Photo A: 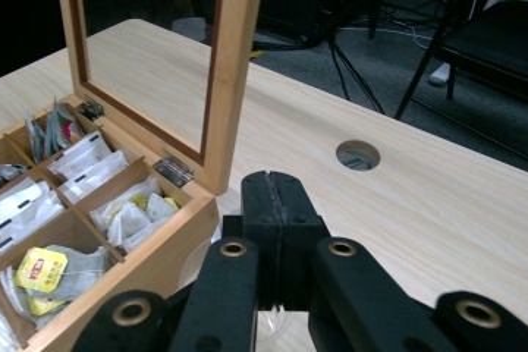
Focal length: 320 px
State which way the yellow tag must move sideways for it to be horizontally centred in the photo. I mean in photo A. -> Right
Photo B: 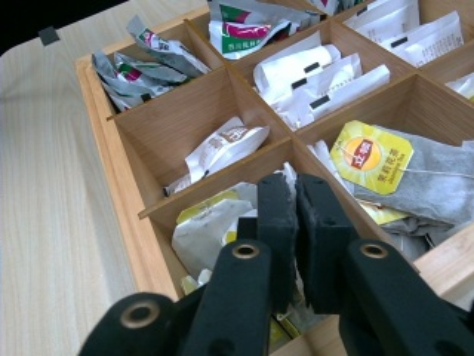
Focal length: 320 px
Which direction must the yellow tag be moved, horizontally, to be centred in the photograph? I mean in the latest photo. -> Left
